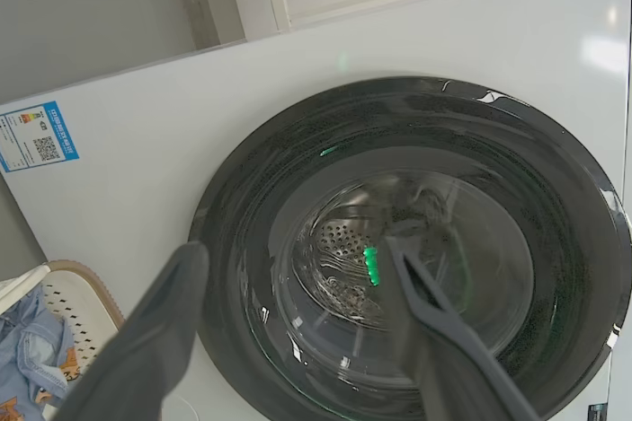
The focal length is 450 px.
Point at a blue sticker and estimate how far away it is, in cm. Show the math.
Location: (28, 133)
Edges: (22, 109), (36, 166)
Size in the image = sqrt((36 - 22)^2 + (166 - 109)^2) = 59 px
Real size: about 6.4 cm
Depth = focal length * real size / size in the image = 450 * 6.4 / 59 = 48.8 cm
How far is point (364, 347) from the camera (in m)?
0.576
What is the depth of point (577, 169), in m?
0.388
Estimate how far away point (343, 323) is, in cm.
57.8
